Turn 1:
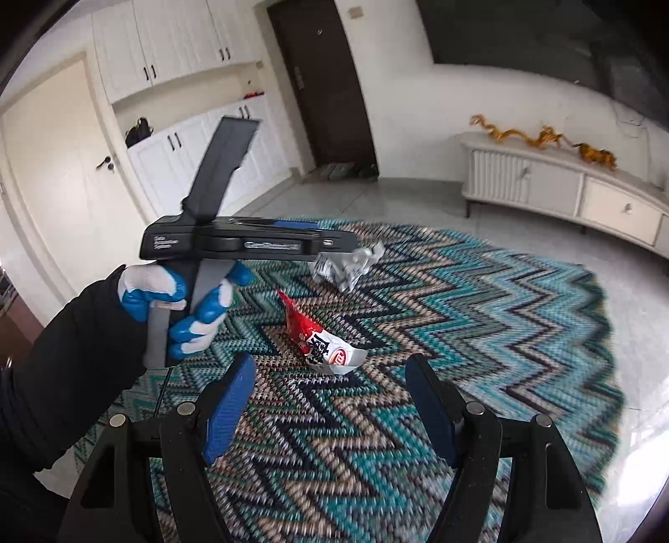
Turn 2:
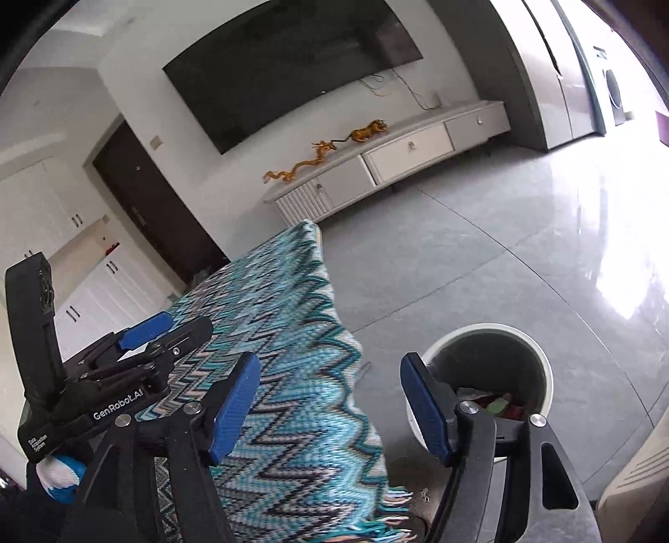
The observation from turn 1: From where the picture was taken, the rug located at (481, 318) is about twenty-one centimetres away.
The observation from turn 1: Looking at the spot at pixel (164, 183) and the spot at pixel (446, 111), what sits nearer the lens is the spot at pixel (446, 111).
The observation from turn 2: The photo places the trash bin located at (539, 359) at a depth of thirty centimetres.
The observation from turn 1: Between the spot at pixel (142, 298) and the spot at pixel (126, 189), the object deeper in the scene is the spot at pixel (126, 189).
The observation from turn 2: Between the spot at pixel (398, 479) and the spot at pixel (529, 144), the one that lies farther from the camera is the spot at pixel (529, 144).
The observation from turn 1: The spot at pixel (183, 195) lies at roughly one hundred fifty-eight centimetres from the camera.
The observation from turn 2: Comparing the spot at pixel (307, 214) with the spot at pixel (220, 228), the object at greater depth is the spot at pixel (220, 228).
